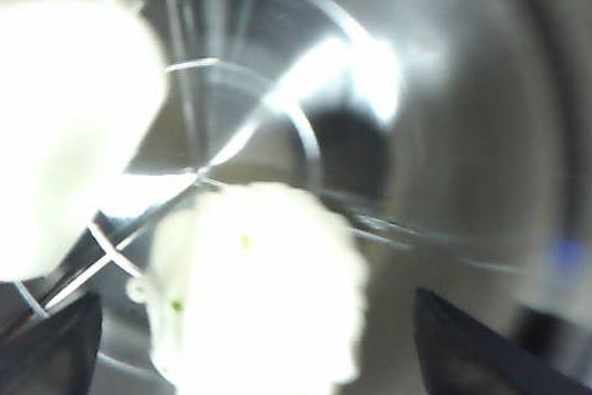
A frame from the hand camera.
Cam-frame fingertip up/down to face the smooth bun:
Up.
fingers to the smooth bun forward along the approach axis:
0.007 m.
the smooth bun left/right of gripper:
Left.
